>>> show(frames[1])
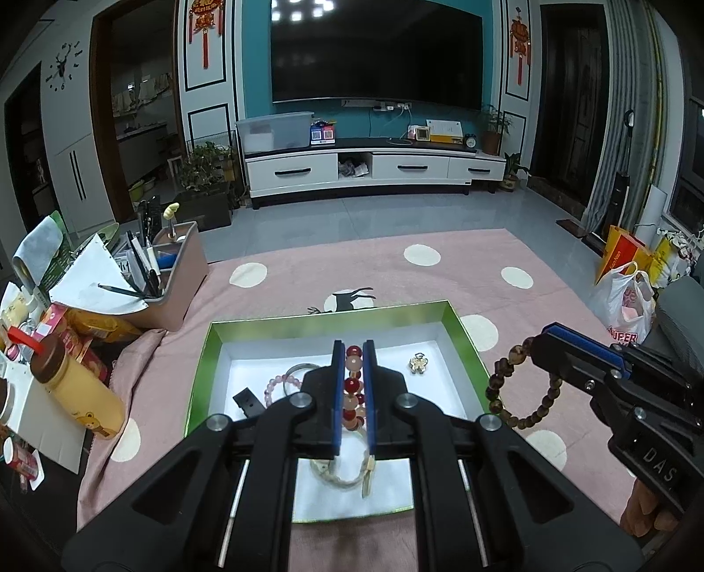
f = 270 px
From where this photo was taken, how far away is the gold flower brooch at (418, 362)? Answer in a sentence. Judging by eye, the gold flower brooch at (418, 362) is 11.9 inches from the camera.
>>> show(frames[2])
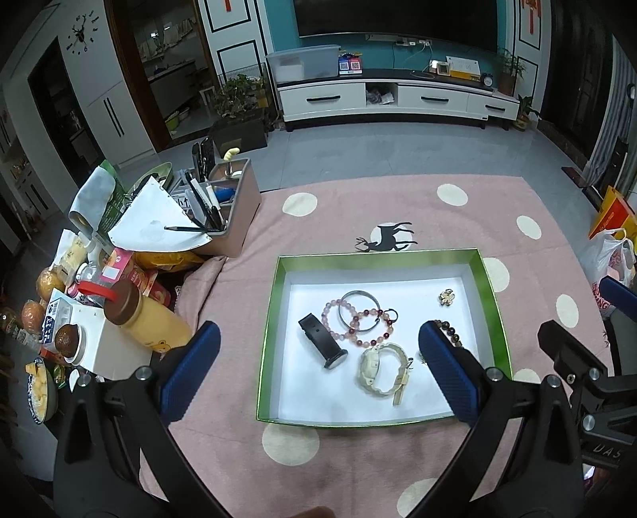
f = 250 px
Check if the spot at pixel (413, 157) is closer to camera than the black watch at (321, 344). Nope.
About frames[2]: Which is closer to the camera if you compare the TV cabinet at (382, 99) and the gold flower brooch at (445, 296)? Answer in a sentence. Of the TV cabinet at (382, 99) and the gold flower brooch at (445, 296), the one in front from the camera's view is the gold flower brooch.
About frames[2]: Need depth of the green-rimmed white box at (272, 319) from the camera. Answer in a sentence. Judging by eye, the green-rimmed white box at (272, 319) is 10.9 inches from the camera.
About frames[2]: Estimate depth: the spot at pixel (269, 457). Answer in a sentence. The distance from the camera to the spot at pixel (269, 457) comes out to 8.7 inches.
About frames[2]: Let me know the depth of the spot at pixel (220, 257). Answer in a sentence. From the lens, the spot at pixel (220, 257) is about 16.2 inches away.
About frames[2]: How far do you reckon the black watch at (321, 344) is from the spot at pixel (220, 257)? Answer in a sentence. Measured in 3D, the distance from the black watch at (321, 344) to the spot at pixel (220, 257) is 9.8 inches.
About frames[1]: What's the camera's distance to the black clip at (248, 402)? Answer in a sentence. Seen from the camera, the black clip at (248, 402) lies at a depth of 8.6 inches.
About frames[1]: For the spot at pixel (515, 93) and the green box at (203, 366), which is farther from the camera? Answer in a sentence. Looking at the spot at pixel (515, 93) and the green box at (203, 366), the one further back is the spot at pixel (515, 93).
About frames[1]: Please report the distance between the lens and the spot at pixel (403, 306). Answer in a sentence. The spot at pixel (403, 306) lies at roughly 11.6 inches from the camera.
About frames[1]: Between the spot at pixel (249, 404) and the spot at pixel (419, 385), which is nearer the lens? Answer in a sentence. The nearer to the camera, of the spot at pixel (419, 385) and the spot at pixel (249, 404), is the spot at pixel (249, 404).
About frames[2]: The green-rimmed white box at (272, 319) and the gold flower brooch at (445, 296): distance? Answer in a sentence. The real-world distance between the green-rimmed white box at (272, 319) and the gold flower brooch at (445, 296) is approximately 9.4 inches.
